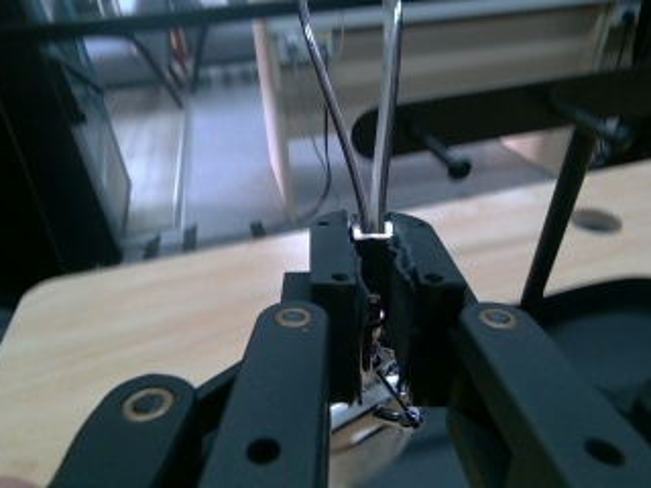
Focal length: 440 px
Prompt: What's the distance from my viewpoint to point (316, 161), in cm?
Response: Its depth is about 204.1 cm.

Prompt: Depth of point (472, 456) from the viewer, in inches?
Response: About 2.8 in.

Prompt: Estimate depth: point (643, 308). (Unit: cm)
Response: The depth is 33.0 cm.

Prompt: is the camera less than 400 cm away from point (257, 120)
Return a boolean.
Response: True

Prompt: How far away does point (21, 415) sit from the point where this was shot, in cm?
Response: Point (21, 415) sits about 29.1 cm away.

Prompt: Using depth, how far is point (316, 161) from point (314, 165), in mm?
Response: That's roughly 28 mm.

